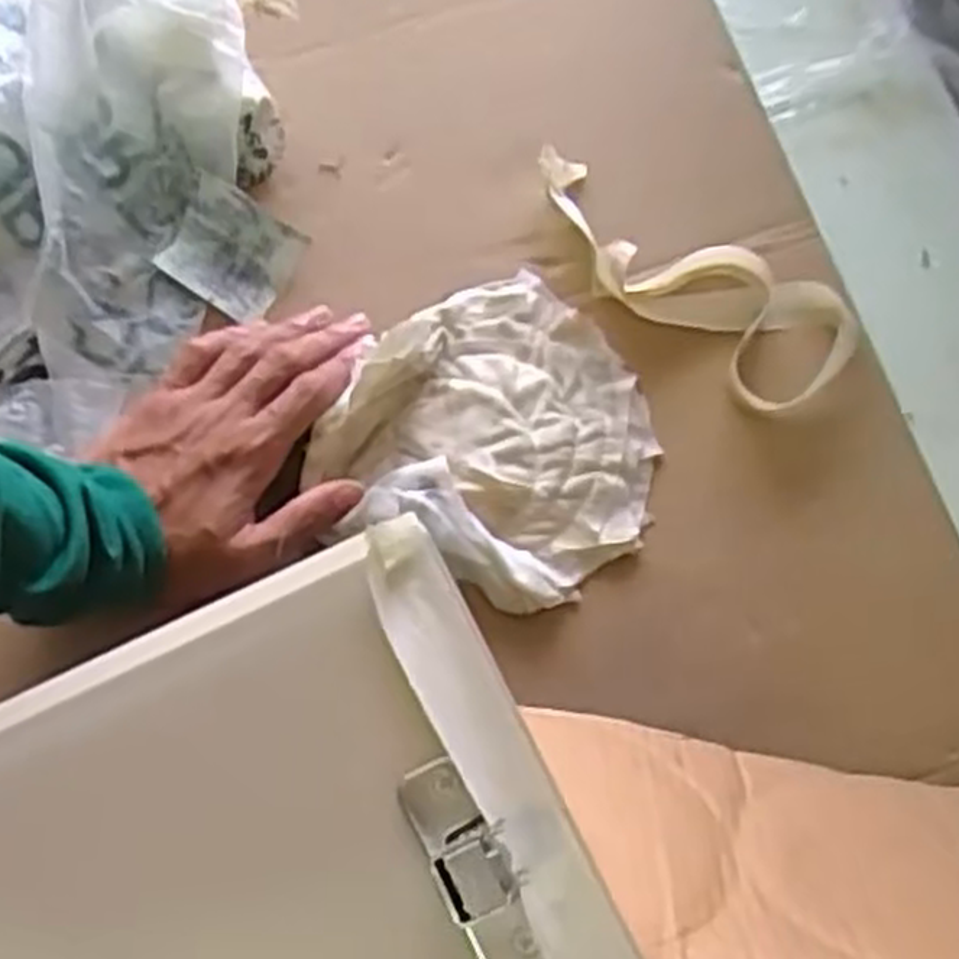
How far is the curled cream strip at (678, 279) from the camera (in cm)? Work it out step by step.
Edges: (546, 195), (856, 350)
True size ≈ 17.8 cm
Apparent size = √((856 - 546)² + (350 - 195)²) = 347 px
Focal length ≈ 1120 px
Distance = focal length × true size / apparent size = 1120 × 17.8 / 347 = 57.5 cm
